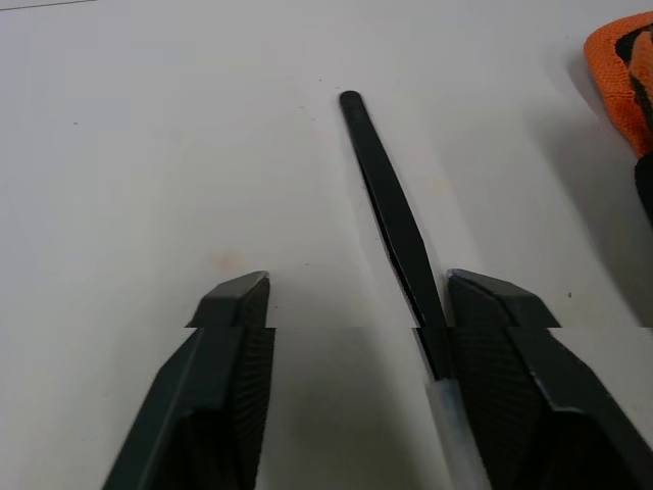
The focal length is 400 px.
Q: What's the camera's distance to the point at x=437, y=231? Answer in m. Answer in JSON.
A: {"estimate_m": 0.113}
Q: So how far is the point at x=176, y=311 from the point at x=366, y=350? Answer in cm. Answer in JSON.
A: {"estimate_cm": 4.9}
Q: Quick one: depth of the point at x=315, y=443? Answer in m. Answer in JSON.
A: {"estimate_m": 0.087}
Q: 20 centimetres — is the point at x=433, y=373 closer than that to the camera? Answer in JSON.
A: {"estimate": true}
